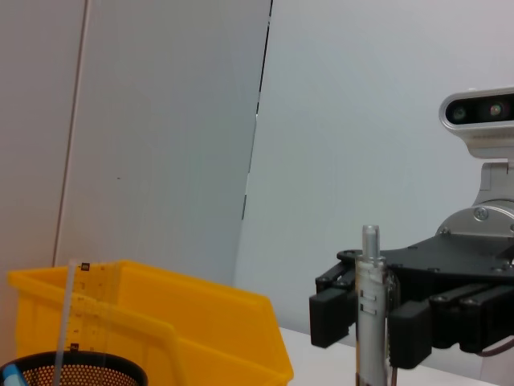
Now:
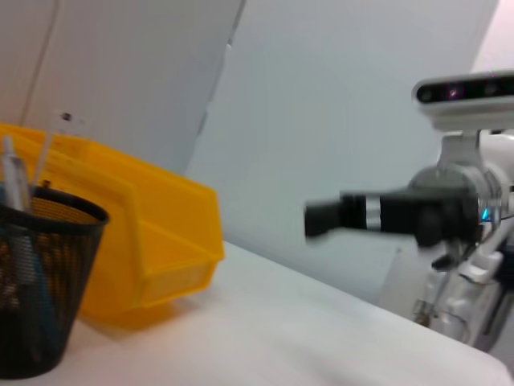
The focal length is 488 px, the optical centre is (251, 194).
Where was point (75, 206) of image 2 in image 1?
[108, 367]
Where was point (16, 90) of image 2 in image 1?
[42, 229]
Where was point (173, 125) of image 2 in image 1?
[213, 217]
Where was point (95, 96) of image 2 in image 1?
[126, 212]
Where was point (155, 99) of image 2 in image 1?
[190, 197]
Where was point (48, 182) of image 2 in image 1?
[76, 345]
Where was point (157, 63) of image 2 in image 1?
[186, 161]
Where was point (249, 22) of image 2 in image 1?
[272, 97]
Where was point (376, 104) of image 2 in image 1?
[425, 152]
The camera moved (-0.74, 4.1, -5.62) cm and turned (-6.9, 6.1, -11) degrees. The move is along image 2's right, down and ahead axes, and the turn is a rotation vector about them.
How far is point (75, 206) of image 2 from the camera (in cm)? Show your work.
Same point in image 1: (108, 367)
Lens distortion: small
With the camera's turn undone = (108, 367) rotated by (6.9, -6.1, 11) degrees = (30, 274)
Parallax in y = 274 - 206 = 68 px
Pixels from centre = 274 - 194 = 80 px
Depth = (focal length * move down - pixels from centre * move ahead) / parallax = (488 * 4.1 - 80 * (-5.62)) / 68 = (2000.8 - (-449.6)) / 68 = 2450.4 / 68 = 36.0 cm
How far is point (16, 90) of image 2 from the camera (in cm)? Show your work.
Same point in image 1: (42, 229)
Lens distortion: small
With the camera's turn undone = (42, 229) rotated by (6.9, -6.1, 11) degrees = (-21, 123)
Parallax in x = -21 - 16 = -37 px
Pixels from centre = -21 - 251 = -272 px
Depth = (focal length * move right - pixels from centre * move ahead) / parallax = (488 * (-0.74) - (-272) * (-5.62)) / (-37) = (-361.12 - 1528.64) / (-37) = -1889.76 / (-37) = 51.1 cm
